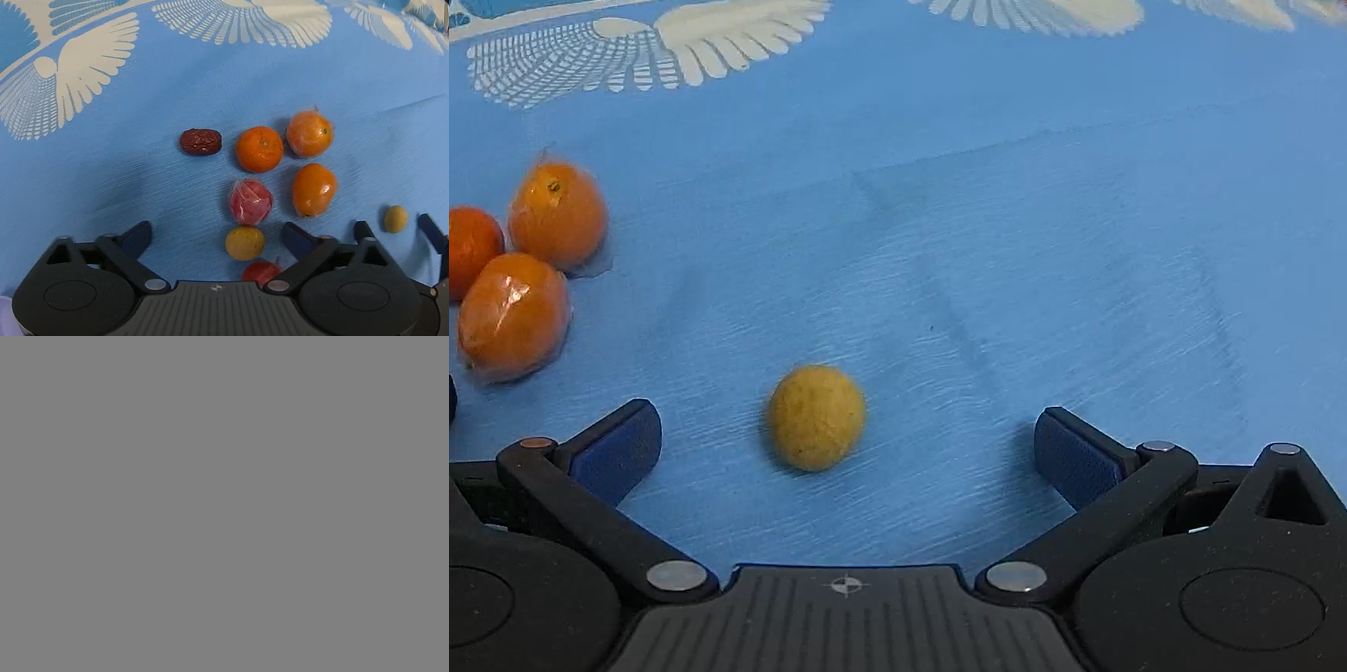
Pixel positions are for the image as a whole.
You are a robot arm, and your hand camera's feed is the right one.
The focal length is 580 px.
(1) Depth to the blue cloth at (1008, 257), please.
Solution: The camera is 19.7 cm from the blue cloth at (1008, 257).
(2) Please work out how wide the lone yellow fruit at (816, 418) is.
Solution: Around 2.5 cm, I'd say.
(3) How far is the lone yellow fruit at (816, 418) from the blue cloth at (1008, 257)?
Solution: That's roughly 9.7 cm.
